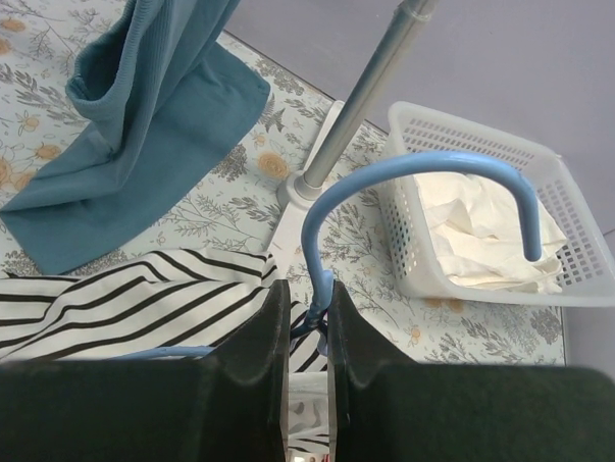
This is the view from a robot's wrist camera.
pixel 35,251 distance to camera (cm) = 34.4
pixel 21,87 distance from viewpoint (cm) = 41.8
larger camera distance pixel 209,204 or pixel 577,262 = pixel 577,262
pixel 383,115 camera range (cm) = 65.6
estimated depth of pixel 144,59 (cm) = 22.1
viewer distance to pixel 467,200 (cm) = 57.5
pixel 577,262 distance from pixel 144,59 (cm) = 62.1
